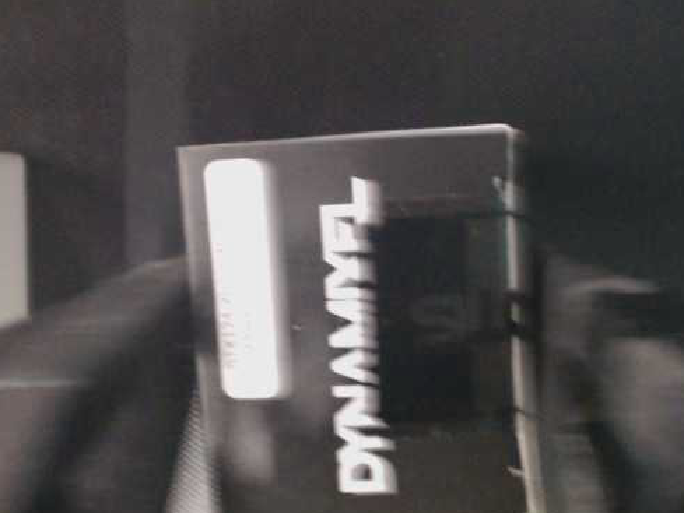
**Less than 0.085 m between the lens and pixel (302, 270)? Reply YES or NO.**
NO

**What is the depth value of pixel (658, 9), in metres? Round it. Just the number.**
0.19

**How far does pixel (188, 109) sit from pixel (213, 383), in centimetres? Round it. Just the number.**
6

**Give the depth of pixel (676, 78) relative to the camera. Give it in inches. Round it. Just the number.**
7

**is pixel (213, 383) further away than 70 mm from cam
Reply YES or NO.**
YES

